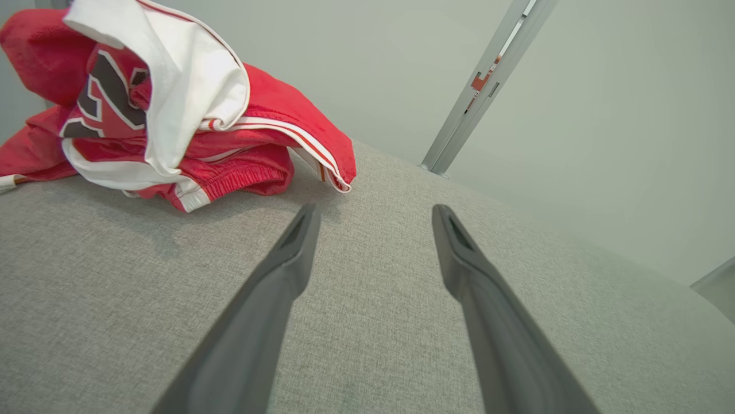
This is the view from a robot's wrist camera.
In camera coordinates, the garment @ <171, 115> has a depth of 0.16 meters.
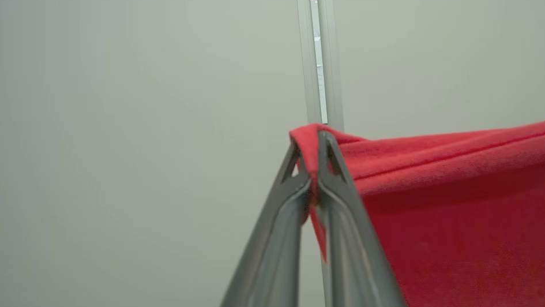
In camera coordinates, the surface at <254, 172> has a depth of 0.64 meters.
